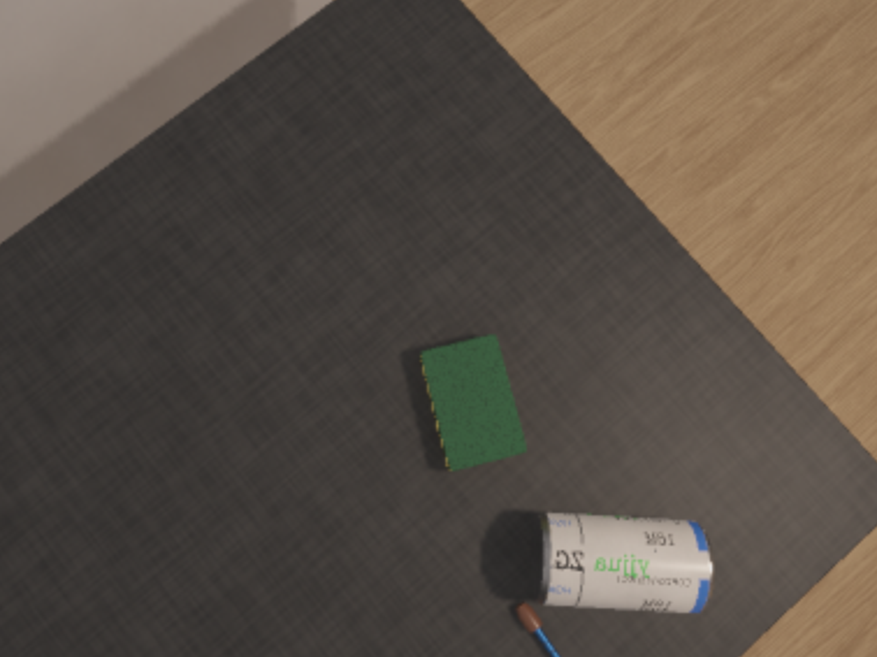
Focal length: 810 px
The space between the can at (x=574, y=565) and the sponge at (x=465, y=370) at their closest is 1.8 inches.
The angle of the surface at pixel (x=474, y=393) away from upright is 90 degrees.
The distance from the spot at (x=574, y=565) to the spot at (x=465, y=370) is 6.5 inches.
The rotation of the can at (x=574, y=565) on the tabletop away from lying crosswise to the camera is 3 degrees.
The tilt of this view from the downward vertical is 10 degrees.
